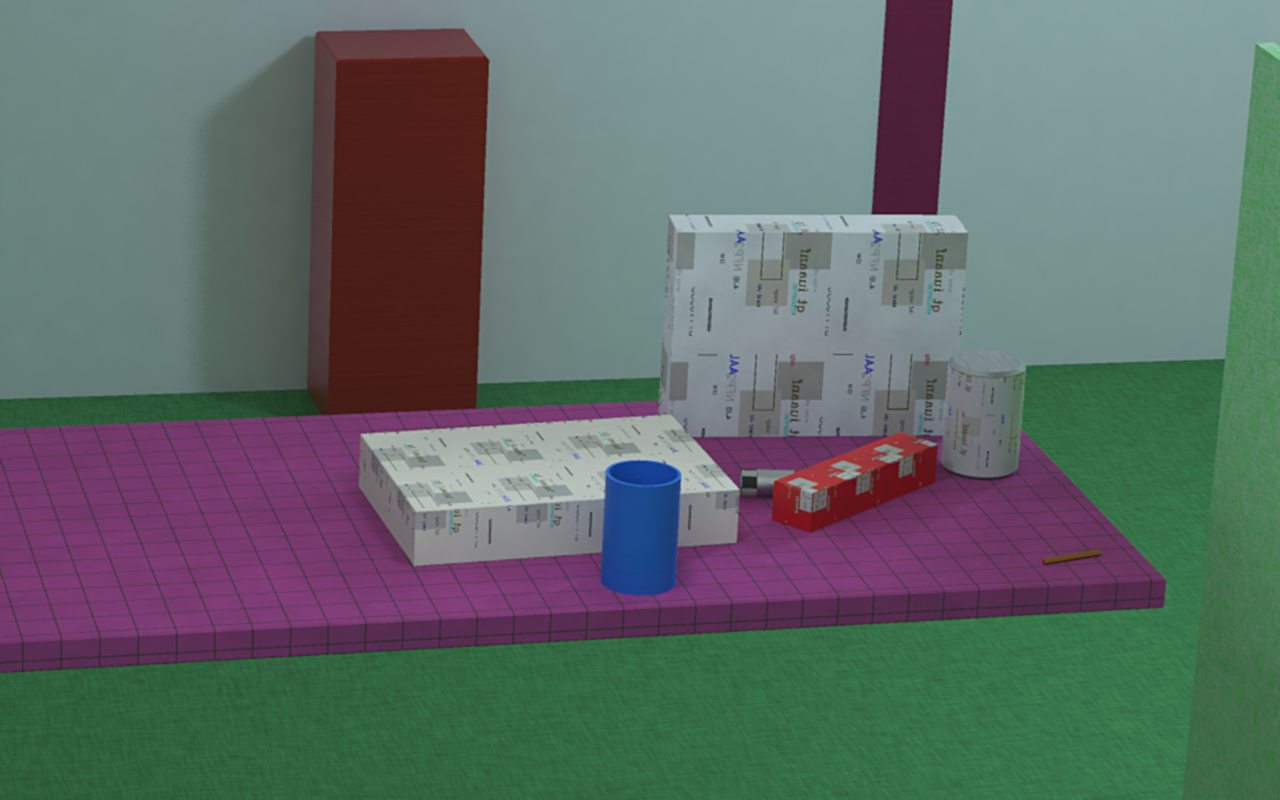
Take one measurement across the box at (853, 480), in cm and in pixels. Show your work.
Actual size ~ 5.7 cm
Edge pixels: (844, 454), (865, 509)
Size in pixels = sqrt((865 - 844)**2 + (509 - 454)**2) = 59 px
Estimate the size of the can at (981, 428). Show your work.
Actual size ~ 12.5 cm
Edge pixels: (977, 479), (988, 350)
Size in pixels = sqrt((988 - 977)**2 + (479 - 350)**2) = 129 px
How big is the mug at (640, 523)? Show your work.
Actual size ~ 12.3 cm
Edge pixels: (637, 595), (644, 460)
Size in pixels = sqrt((644 - 637)**2 + (595 - 460)**2) = 135 px
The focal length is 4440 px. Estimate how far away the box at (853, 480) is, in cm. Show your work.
Distance from the camera = focal length * actual size / size in pixels = 4440 * 5.7 / 59 = 428.9 cm
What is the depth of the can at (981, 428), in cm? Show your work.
Distance from the camera = focal length * actual size / size in pixels = 4440 * 12.5 / 129 = 430.2 cm
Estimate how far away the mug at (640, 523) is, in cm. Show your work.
Distance from the camera = focal length * actual size / size in pixels = 4440 * 12.3 / 135 = 404.5 cm
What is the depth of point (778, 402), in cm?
432.3
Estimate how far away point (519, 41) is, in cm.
649.1
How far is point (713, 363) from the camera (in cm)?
429.9
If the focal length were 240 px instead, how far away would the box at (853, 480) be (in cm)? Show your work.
Distance from the camera = focal length * actual size / size in pixels = 240 * 5.7 / 59 = 23.2 cm
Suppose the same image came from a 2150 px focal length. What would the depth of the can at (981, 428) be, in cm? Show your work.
Distance from the camera = focal length * actual size / size in pixels = 2150 * 12.5 / 129 = 208.3 cm
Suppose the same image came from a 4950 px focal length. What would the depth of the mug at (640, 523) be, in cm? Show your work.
Distance from the camera = focal length * actual size / size in pixels = 4950 * 12.3 / 135 = 451.0 cm
